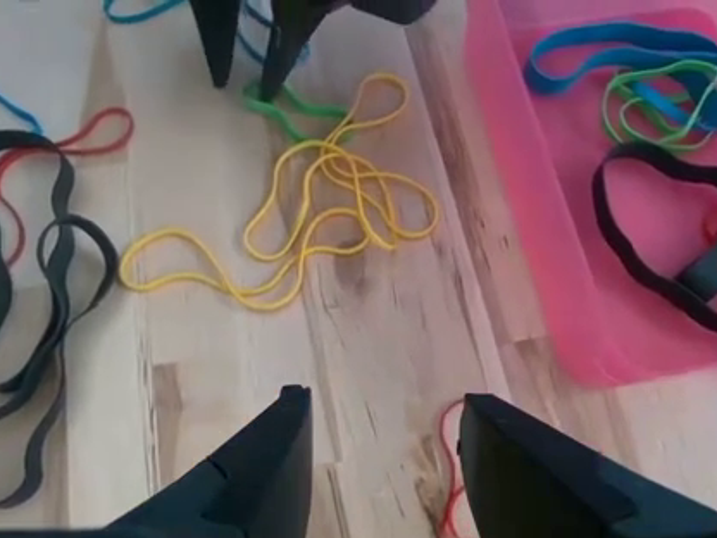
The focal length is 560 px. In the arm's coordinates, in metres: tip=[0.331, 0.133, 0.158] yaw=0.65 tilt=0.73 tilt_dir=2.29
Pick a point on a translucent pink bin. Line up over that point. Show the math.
Translucent pink bin: pixel (645, 354)
Going straight down, the gripper lands at: (384, 477)
Gap right in the picture ≈ 0.134 m
Gap up in the picture ≈ 0.060 m
Picture right, in the arm's axes = (cos(yaw), sin(yaw)) = (cos(0.65), sin(0.65)) = (0.796, 0.605)
Picture up, in the arm's axes = (-sin(yaw), cos(yaw)) = (-0.605, 0.796)
Move = gap right × picture right + gap up × picture up = 0.134 × (0.796, 0.605) + 0.060 × (-0.605, 0.796) = (0.070, 0.129) m
Goal = tip + move = (0.331, 0.133) + (0.070, 0.129) = (0.401, 0.262) m
Length of the move = √(0.070² + 0.129²) = 0.147 m
Lined up to begin with (within 0.02 m)? 0.147 ≥ 0.02, so no
